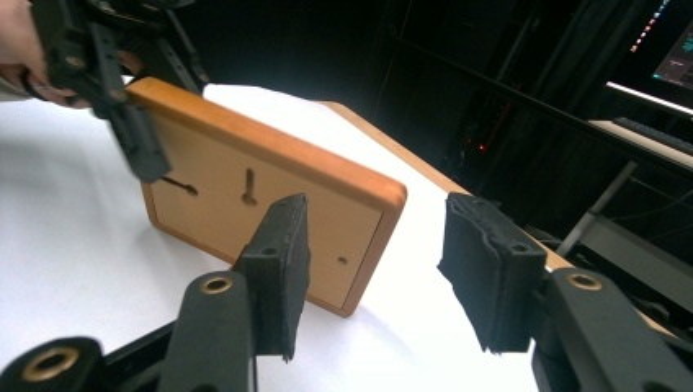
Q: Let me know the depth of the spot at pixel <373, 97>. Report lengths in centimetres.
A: 155.4
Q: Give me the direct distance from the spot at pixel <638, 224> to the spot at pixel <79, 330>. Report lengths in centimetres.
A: 196.0
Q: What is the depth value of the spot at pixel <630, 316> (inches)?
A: 2.1
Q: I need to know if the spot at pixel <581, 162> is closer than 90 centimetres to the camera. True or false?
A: false
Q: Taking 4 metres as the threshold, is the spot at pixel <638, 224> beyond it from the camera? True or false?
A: false
